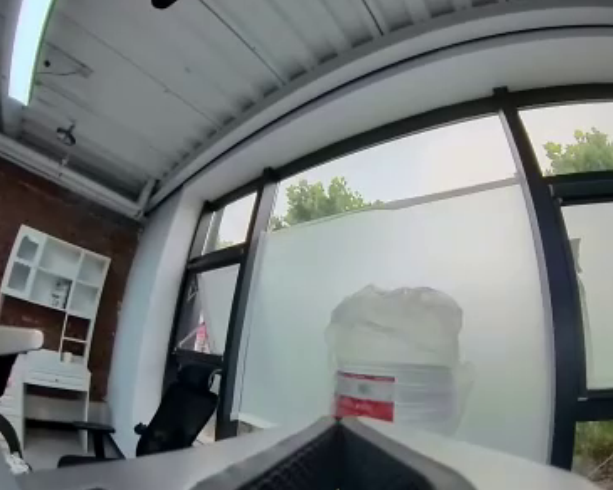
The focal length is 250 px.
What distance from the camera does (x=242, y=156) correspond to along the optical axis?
197.0cm

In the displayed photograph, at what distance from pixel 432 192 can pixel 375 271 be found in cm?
49.6

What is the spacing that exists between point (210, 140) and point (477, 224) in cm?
212.8

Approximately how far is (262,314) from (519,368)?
137.3 centimetres

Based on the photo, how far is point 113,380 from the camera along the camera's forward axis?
2.151m

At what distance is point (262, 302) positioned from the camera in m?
1.588

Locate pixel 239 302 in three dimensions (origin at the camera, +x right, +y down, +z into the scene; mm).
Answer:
(-443, 367, 1619)

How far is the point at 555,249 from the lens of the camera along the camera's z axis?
2.172ft

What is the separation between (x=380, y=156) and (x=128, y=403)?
2.752m

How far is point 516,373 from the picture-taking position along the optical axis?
2.097ft

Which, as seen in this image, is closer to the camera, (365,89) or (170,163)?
(365,89)

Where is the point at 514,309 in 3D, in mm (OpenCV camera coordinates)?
(771, 218, 736)

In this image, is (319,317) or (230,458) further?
(319,317)

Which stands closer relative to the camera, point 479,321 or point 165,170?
point 479,321

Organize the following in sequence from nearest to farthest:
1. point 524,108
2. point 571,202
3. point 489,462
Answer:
1. point 489,462
2. point 571,202
3. point 524,108

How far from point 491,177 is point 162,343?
8.585 ft

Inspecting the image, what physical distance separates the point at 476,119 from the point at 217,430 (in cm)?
238.2

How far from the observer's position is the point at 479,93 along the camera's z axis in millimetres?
1150

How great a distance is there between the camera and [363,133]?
1616 mm

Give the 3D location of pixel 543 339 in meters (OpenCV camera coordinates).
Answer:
(0.833, 0.309, 0.625)

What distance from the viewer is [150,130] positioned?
2.140 m

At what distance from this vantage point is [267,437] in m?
0.081

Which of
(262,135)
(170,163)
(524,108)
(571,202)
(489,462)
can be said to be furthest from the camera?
(170,163)
